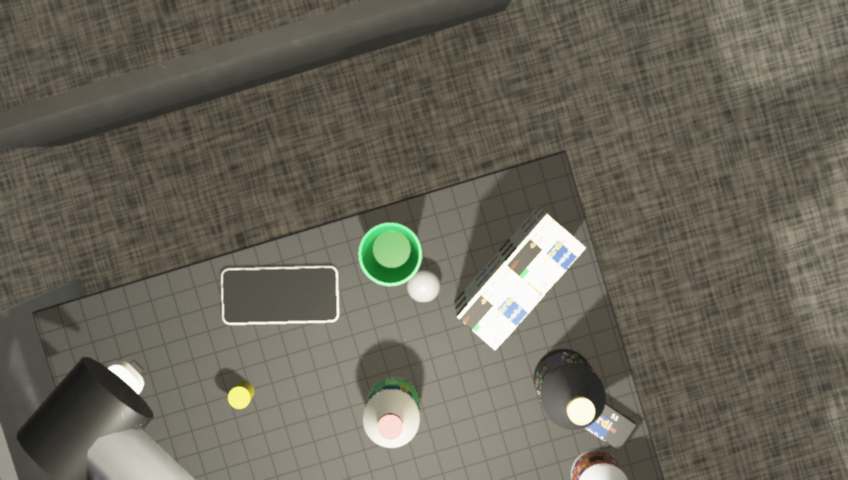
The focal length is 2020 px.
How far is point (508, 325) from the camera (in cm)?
235.1
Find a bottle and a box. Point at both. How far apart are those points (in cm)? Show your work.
Bottle: pixel (569, 389), depth ≈ 233.9 cm
Box: pixel (612, 427), depth ≈ 254.7 cm
Offset across the image ≈ 9.4 cm
Depth offset = 254.7 - 233.9 = 20.8 cm
Distance = sqrt(offset across the image^2 + depth offset^2) = sqrt(9.4^2 + 20.8^2) = 22.8 cm
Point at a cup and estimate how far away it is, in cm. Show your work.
Position in the image: (390, 254)
Opposite edges: (359, 254), (421, 254)
Apparent span = 421 - 359 = 62 px
Actual span ≈ 7.6 cm
Depth = focal length * actual span / apparent span = 2020 * 7.6 / 62 = 247.6 cm
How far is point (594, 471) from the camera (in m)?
2.44
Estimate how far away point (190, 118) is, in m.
3.19
